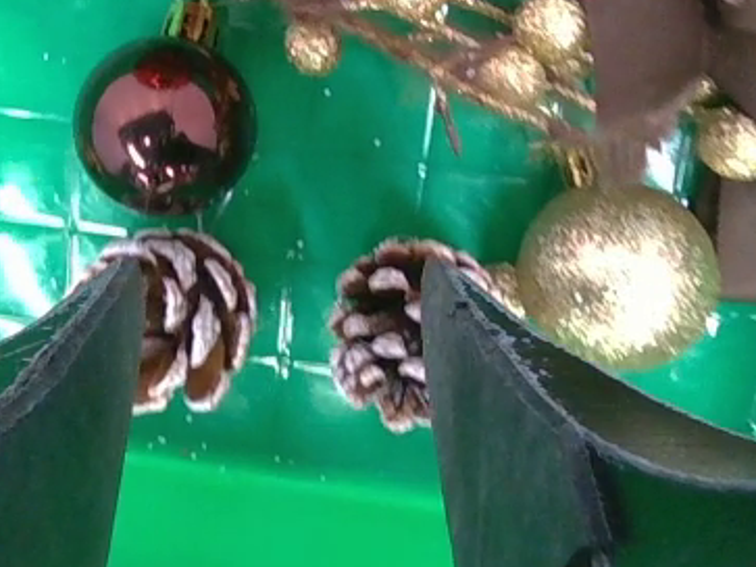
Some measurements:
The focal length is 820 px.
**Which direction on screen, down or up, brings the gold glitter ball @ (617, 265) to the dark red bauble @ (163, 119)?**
up

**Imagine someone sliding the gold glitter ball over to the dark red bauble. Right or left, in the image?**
left

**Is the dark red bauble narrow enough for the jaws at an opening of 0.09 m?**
yes

